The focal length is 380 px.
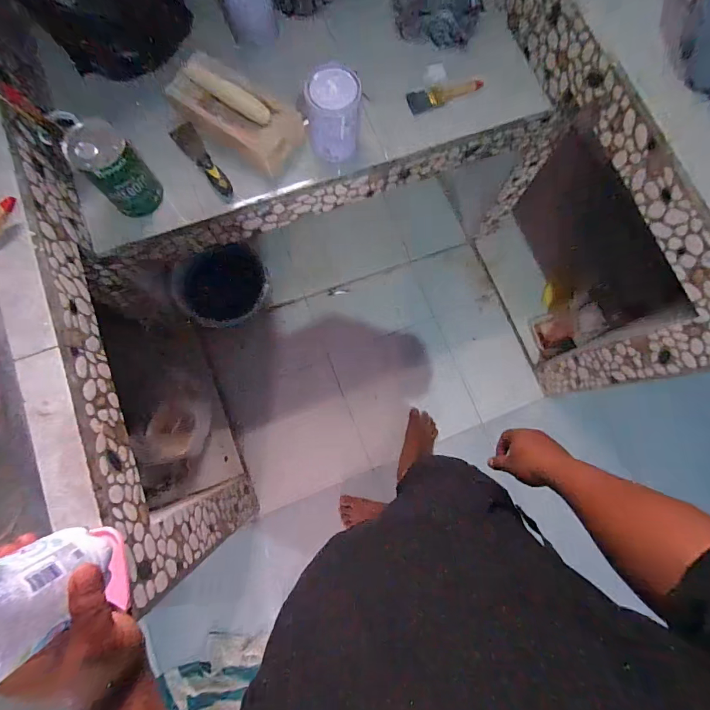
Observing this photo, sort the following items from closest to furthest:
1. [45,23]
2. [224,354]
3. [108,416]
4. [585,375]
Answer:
1. [108,416]
2. [45,23]
3. [585,375]
4. [224,354]

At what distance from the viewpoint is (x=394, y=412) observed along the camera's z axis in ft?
4.31

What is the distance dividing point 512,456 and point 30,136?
3.074 feet

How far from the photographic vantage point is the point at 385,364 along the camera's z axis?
1.31 metres

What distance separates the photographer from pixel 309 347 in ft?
4.26

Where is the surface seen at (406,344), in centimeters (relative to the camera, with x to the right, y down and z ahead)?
(17.7, -3.5, 131.0)

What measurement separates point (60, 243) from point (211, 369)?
56.7 centimetres

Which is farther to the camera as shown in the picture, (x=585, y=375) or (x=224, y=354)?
(x=224, y=354)

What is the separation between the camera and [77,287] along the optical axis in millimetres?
619

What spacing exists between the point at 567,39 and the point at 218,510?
1217mm

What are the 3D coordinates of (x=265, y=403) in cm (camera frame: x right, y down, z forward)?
(-29.4, 15.9, 126.3)

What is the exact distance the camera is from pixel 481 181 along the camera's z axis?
120.2 cm

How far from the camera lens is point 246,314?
1.14m

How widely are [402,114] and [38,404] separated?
840 mm

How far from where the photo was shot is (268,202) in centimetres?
78.1

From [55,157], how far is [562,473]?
956 millimetres

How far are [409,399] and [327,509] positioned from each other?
46.6 cm

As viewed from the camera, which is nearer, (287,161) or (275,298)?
(287,161)

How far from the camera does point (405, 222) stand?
133.6cm

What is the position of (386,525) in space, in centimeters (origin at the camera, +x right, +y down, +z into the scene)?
(3.8, 20.2, 45.3)

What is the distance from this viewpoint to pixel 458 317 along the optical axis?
131.7cm

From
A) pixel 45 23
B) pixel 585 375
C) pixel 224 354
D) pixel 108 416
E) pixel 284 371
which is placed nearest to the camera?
pixel 108 416

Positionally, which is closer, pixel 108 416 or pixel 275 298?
pixel 108 416
